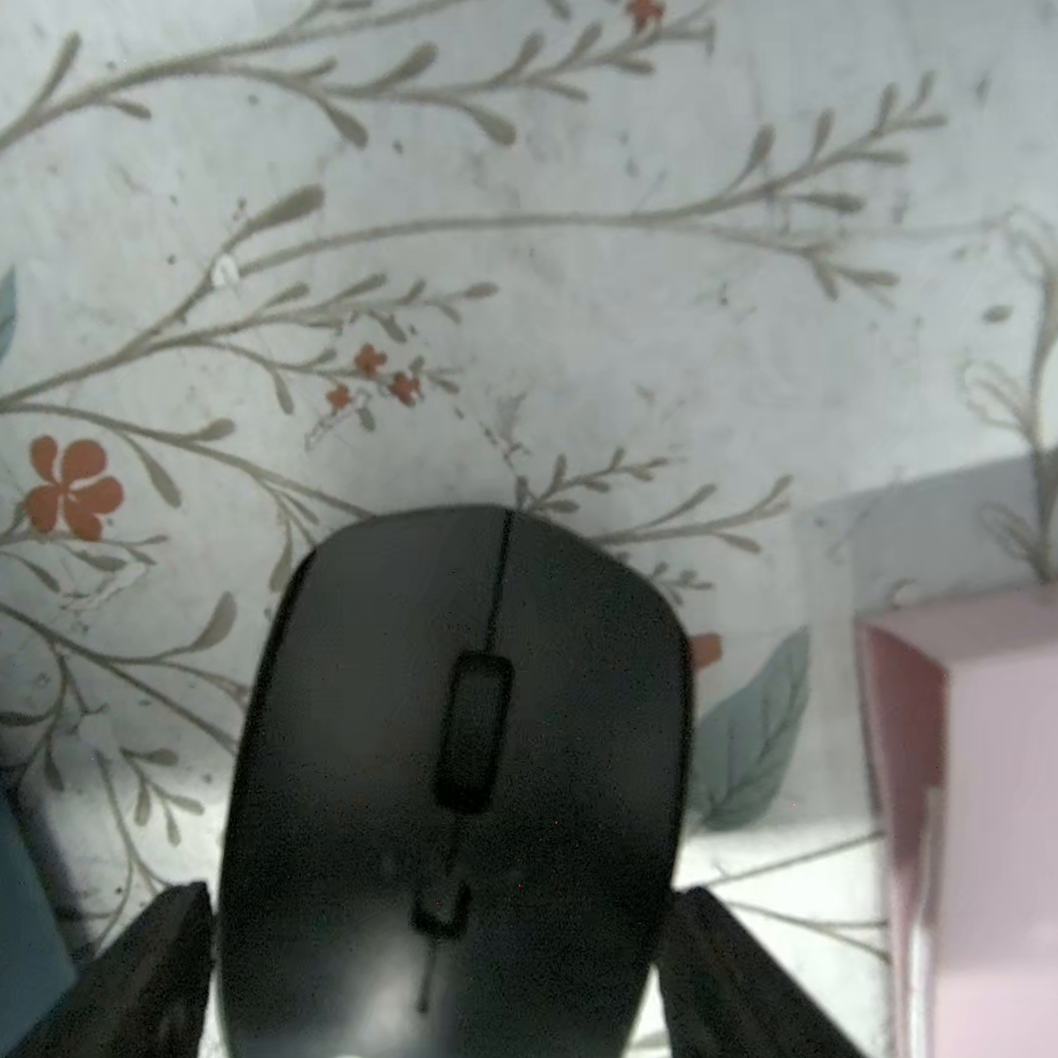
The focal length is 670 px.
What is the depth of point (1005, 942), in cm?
8.7
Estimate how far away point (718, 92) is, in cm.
7.9
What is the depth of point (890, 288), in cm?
8.3
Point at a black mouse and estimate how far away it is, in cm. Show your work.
Pixel: (454, 819)
Endpoints: (230, 804), (672, 866)
Size in the image = sqrt((672 - 230)**2 + (866 - 804)**2) = 446 px
Physical size ~ 5.5 cm
Depth = focal length * physical size / size in the image = 670 * 5.5 / 446 = 8.3 cm
